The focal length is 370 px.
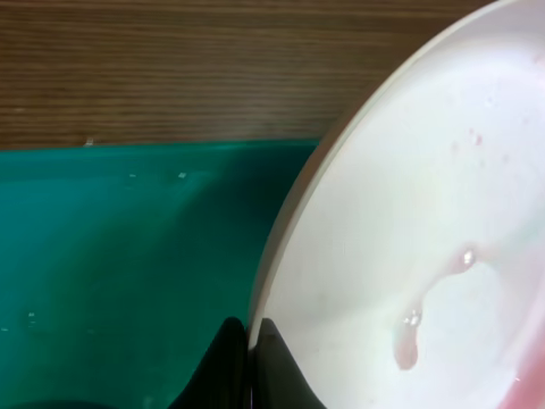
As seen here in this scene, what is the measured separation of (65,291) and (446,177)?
21.0 centimetres

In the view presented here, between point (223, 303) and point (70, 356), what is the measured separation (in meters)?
0.10

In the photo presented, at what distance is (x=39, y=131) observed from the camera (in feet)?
0.70

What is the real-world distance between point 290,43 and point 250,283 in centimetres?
16.1

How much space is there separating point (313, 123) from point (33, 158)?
6.93 inches

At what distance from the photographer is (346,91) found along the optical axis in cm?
25.7

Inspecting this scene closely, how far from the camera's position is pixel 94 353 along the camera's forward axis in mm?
214

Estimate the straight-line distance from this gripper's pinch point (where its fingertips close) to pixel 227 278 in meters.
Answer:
0.14

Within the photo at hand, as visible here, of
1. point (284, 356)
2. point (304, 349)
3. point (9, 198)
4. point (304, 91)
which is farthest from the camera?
point (304, 91)

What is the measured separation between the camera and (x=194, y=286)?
0.23 metres

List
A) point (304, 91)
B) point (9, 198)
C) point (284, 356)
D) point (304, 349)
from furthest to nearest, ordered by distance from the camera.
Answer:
point (304, 91), point (9, 198), point (304, 349), point (284, 356)

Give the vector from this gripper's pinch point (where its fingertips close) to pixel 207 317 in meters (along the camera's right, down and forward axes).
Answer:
(-0.034, 0.037, 0.135)

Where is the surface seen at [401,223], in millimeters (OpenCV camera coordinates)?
(40, 6, 117)

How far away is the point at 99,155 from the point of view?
0.22 meters

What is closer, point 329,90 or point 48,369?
point 48,369

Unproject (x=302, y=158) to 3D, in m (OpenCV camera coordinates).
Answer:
(0.019, -0.030, 0.246)

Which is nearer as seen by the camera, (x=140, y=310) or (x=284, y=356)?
(x=284, y=356)

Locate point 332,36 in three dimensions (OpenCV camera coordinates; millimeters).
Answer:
(40, -115, 256)

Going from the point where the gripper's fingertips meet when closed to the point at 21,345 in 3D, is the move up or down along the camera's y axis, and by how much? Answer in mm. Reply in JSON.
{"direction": "down", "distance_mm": 49}

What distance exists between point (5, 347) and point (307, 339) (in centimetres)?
19.5

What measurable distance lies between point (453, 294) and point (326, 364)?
0.05 meters

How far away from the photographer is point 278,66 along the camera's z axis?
247 millimetres

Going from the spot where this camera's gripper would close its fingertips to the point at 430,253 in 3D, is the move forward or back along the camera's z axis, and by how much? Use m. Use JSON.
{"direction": "forward", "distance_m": 0.031}

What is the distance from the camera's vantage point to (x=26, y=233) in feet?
0.68

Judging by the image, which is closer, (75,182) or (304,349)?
(304,349)

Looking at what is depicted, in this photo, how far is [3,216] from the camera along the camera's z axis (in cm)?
20.4

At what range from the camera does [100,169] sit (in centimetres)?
21.7
